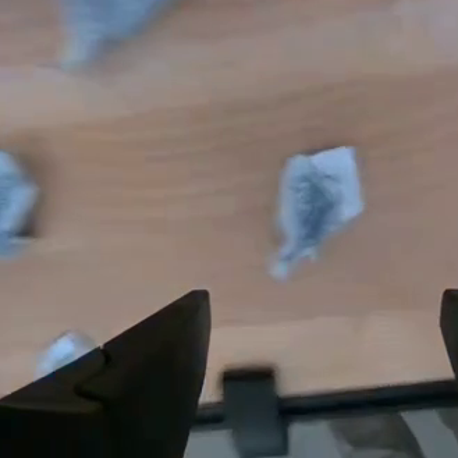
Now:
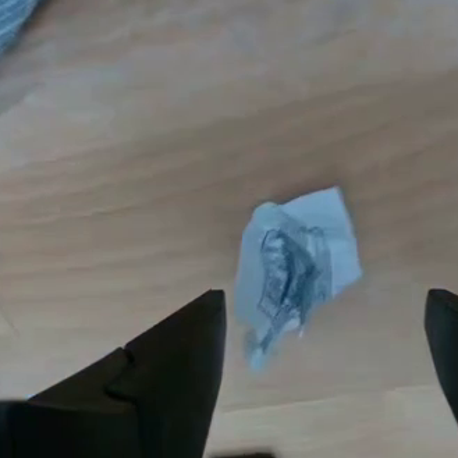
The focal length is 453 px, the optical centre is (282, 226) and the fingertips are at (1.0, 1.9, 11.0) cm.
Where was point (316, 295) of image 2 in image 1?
[330, 224]
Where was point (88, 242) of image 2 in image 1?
[164, 176]
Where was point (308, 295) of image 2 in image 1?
[325, 223]
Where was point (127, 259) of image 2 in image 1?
[190, 191]
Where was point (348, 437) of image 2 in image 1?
[337, 355]
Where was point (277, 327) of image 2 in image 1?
[298, 248]
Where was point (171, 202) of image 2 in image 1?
[232, 149]
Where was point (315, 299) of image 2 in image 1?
[329, 226]
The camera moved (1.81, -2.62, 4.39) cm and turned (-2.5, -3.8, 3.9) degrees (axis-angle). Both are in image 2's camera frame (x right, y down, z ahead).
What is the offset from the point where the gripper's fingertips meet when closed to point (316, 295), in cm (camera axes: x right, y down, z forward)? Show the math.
Same point in image 1: (330, 224)
Lens distortion: small
Without the rotation = (330, 224) rotated by (2.5, 3.8, -3.9) degrees = (360, 200)
Shift in y = 200 − 295 = -95 px
Pixels from centre = 200 − 226 = -26 px
Depth = (focal length × move down − pixels from centre × move ahead) ÷ shift = (453 × (-2.62) − (-26) × 4.39) ÷ (-95) = (-1186.86 − (-114.14)) ÷ (-95) = -1072.72 ÷ (-95) = 11.3 cm
Right of the camera = (x − centre x) × depth ÷ focal length = (316 − 282) × 11.3 ÷ 453 = 0.8 cm
Down from the camera = (y − centre y) × depth ÷ focal length = (295 − 226) × 11.3 ÷ 453 = 1.7 cm
Offset = (right, down, depth) − fingertips = (0.8, 1.7, 11.3) − (1.0, 1.9, 11.0) = (-0.2, -0.2, 0.3) cm
Would closing now pinch that exact spot? yes
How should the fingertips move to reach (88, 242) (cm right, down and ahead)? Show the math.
Same point in image 1: (164, 176)
Lens distortion: small
Without the rotation = (164, 176) rotated by (2.5, 3.8, -3.9) degrees = (191, 164)
Shift in x = 191 − 88 = 103 px
Pixels from centre = 191 − 282 = -91 px
Depth = (focal length × move right − pixels from centre × move ahead) ÷ shift = (453 × 1.81 − (-91) × 4.39) ÷ 103 = (819.93 − (-399.49)) ÷ 103 = 1219.42 ÷ 103 = 11.8 cm
Right of the camera = (x − centre x) × depth ÷ focal length = (88 − 282) × 11.8 ÷ 453 = -5.1 cm
Down from the camera = (y − centre y) × depth ÷ focal length = (242 − 226) × 11.8 ÷ 453 = 0.4 cm
Offset = (right, down, depth) − fingertips = (-5.1, 0.4, 11.8) − (1.0, 1.9, 11.0) = (-6.1, -1.5, 0.8) cm
Would closing now pinch that exact spot? no
